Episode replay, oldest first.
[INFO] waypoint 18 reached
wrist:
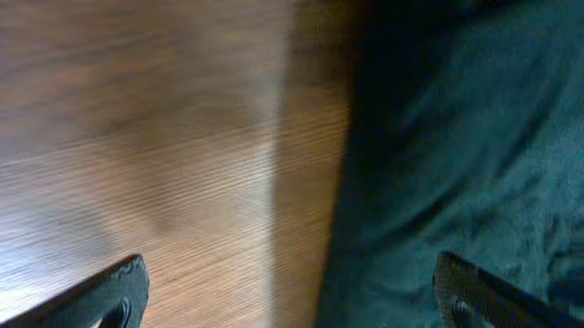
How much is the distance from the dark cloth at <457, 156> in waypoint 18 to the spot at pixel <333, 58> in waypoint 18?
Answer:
roughly 105 millimeters
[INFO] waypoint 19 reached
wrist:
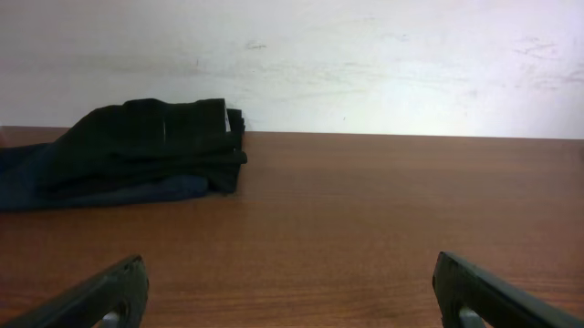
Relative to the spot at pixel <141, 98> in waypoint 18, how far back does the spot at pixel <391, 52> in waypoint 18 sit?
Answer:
roughly 37 millimeters
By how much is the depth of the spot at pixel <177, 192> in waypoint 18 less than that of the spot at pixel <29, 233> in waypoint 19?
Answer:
233 millimeters
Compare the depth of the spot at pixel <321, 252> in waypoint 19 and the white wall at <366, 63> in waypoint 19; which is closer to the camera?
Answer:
the spot at pixel <321, 252> in waypoint 19
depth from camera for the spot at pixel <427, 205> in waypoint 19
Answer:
roughly 429 millimeters
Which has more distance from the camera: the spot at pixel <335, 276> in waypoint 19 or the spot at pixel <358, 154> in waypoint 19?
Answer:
the spot at pixel <358, 154> in waypoint 19
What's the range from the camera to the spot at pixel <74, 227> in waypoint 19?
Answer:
roughly 355 millimeters
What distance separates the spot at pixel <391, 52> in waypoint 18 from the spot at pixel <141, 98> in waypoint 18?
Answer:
roughly 104 millimeters
